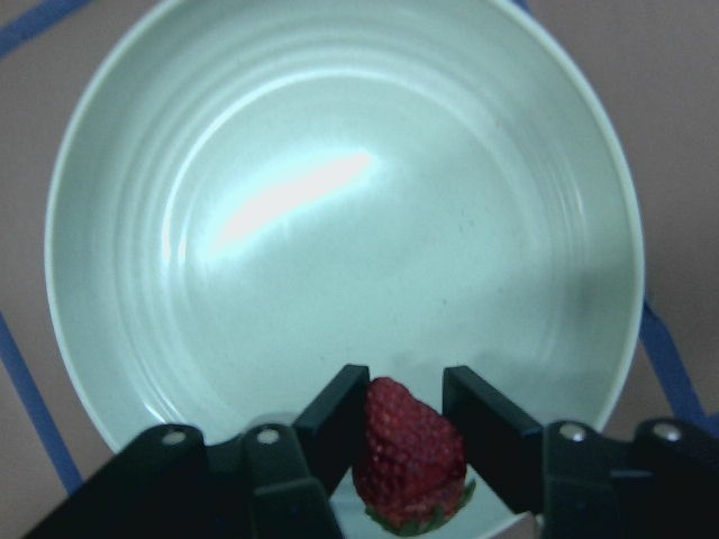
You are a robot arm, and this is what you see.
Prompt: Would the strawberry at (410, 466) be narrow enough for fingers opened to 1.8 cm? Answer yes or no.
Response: no

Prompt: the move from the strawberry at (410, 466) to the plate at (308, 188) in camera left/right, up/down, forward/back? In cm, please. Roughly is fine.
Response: left: 3, up: 8, forward: 7

